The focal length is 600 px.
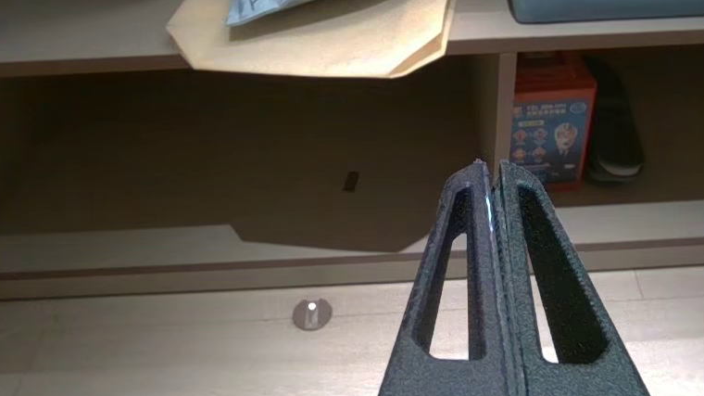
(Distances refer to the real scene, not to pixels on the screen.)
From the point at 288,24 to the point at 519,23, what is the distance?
244mm

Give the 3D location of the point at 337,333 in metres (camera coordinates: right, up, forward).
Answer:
(-0.018, -0.195, 0.887)

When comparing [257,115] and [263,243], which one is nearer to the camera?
[263,243]

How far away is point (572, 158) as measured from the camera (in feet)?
2.83

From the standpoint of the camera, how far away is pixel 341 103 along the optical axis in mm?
1122

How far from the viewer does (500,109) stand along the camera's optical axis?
0.68 metres

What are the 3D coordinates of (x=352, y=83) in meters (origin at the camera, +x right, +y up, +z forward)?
(0.005, 0.217, 1.157)

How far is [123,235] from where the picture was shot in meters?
0.97

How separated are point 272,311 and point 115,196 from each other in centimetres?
32.9

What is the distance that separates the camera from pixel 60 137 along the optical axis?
1156 mm

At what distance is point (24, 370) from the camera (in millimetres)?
926

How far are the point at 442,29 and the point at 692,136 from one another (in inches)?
23.32

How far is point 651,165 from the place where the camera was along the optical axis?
91.4 centimetres

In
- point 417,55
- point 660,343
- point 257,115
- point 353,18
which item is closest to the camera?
point 417,55

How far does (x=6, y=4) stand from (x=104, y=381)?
0.50 meters

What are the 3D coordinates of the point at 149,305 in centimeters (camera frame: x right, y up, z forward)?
(-30.2, -16.3, 97.0)

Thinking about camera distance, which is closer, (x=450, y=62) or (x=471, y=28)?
(x=471, y=28)

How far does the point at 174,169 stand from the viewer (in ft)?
3.47

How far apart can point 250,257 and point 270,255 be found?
0.03 metres

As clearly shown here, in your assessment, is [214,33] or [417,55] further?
[214,33]

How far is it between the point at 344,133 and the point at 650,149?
20.34 inches

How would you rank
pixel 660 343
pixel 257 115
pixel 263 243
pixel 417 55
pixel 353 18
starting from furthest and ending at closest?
pixel 257 115
pixel 263 243
pixel 660 343
pixel 353 18
pixel 417 55

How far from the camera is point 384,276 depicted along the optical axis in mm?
920
